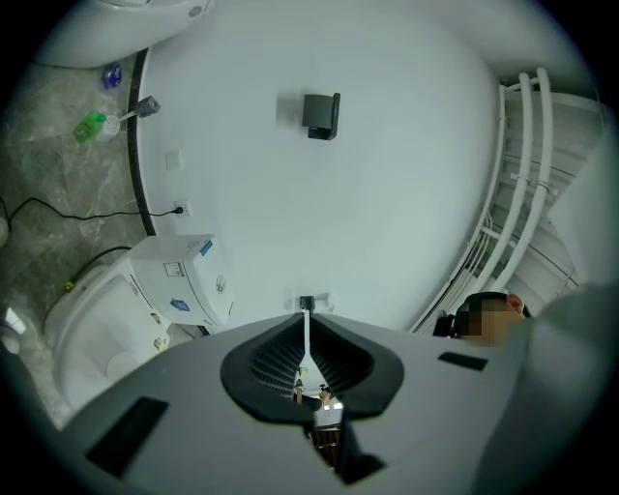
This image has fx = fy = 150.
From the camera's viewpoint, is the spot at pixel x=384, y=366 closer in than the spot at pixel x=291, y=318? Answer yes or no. yes
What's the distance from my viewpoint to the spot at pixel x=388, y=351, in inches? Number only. 2.1
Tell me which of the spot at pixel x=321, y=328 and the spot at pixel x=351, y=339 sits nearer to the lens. spot at pixel x=351, y=339
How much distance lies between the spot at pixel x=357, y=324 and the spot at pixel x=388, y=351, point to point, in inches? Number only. 1.2
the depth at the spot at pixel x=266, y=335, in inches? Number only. 2.8
